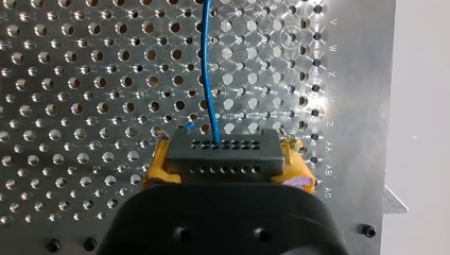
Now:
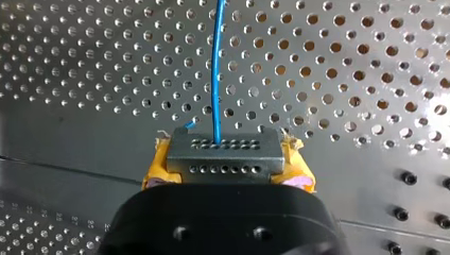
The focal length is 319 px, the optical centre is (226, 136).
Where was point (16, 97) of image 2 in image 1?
out of view
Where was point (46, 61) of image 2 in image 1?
out of view
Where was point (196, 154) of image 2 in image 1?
moved
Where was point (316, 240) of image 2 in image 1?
on the gripper
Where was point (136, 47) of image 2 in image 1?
out of view
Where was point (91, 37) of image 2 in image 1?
out of view
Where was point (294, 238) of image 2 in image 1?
on the gripper
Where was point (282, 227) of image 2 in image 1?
on the gripper
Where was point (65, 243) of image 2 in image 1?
out of view
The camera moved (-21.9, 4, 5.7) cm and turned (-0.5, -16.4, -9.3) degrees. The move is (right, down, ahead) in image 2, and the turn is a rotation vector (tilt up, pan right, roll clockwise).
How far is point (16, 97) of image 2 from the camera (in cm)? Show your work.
Same point in image 1: out of view, so can't triangulate
Depth by eye ≈ 34.3 cm
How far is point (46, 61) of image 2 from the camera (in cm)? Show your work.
Same point in image 1: out of view, so can't triangulate
Depth by eye ≈ 32.4 cm
